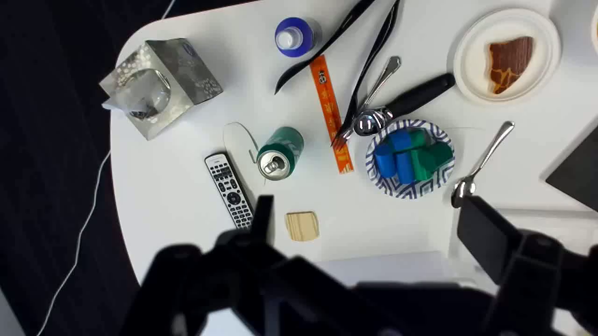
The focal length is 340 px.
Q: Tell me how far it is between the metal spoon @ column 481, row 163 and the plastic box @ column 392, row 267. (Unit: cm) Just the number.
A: 26.9
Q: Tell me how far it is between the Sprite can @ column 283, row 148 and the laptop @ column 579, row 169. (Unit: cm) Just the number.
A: 52.0
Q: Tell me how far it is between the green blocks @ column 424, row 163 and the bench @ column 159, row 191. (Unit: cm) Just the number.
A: 55.3
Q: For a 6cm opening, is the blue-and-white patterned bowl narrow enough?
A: Nope
